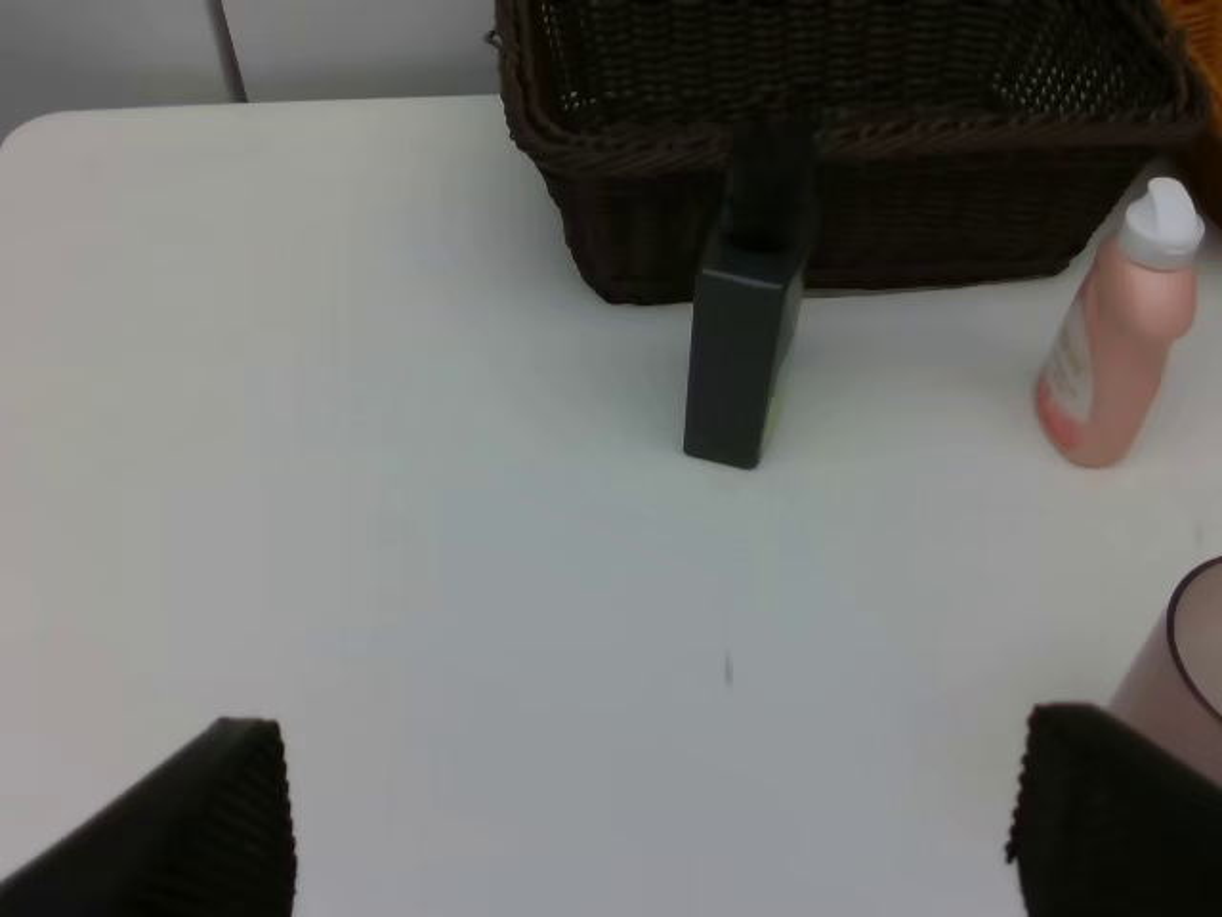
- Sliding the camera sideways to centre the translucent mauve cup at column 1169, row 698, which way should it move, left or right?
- right
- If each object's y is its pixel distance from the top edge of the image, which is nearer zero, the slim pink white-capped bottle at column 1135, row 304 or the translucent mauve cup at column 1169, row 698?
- the slim pink white-capped bottle
